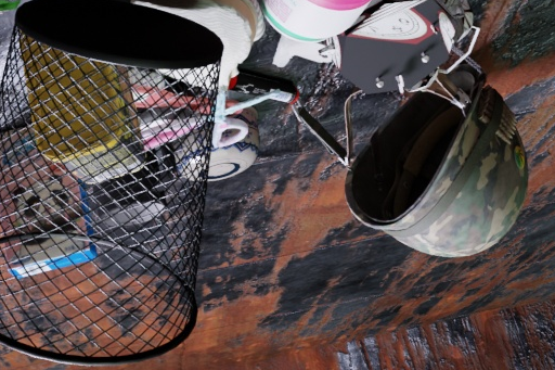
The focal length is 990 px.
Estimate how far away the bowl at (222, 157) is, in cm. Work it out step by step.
Endpoints: (176, 165), (257, 126)
Physical size: about 10.2 cm
Size in the image = sqrt((257 - 176)^2 + (165 - 126)^2) = 90 px
Depth = focal length * physical size / size in the image = 990 * 10.2 / 90 = 112.2 cm
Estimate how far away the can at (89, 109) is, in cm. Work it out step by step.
Endpoints: (23, 37), (140, 167)
Physical size: about 15.3 cm
Size in the image = sqrt((140 - 23)^2 + (167 - 37)^2) = 175 px
Depth = focal length * physical size / size in the image = 990 * 15.3 / 175 = 86.6 cm
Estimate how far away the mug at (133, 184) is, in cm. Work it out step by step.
Endpoints: (89, 205), (177, 170)
Physical size: about 10.6 cm
Size in the image = sqrt((177 - 89)^2 + (205 - 170)^2) = 95 px
Depth = focal length * physical size / size in the image = 990 * 10.6 / 95 = 110.5 cm
